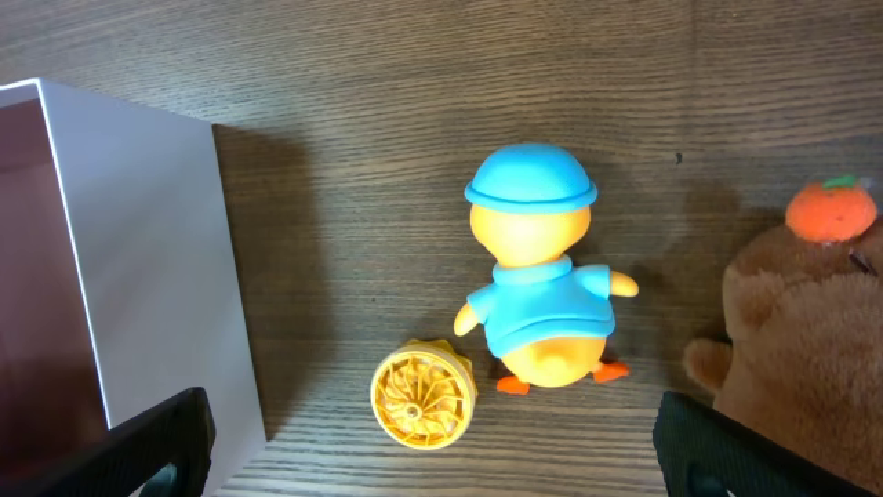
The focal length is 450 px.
(1) The blue cap within 20 centimeters of the fingers' ends? Yes or no?
Solution: Yes
(2) The brown plush bear within 8.9 centimeters of the fingers' ends? Yes or no?
Solution: No
(3) The yellow wheel within 5 centimeters of the fingers' ends? Yes or no?
Solution: No
